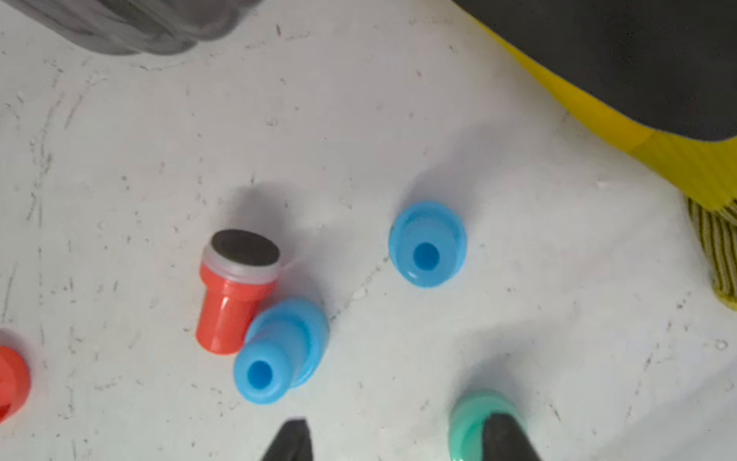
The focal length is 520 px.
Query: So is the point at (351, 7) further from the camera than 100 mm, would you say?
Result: yes
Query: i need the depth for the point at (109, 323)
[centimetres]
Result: about 20.7 cm
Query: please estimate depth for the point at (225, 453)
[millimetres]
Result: about 206 mm
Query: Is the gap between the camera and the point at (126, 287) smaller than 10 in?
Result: yes
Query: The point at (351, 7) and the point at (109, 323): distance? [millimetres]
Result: about 142 mm
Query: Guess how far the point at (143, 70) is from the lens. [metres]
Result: about 0.196 m
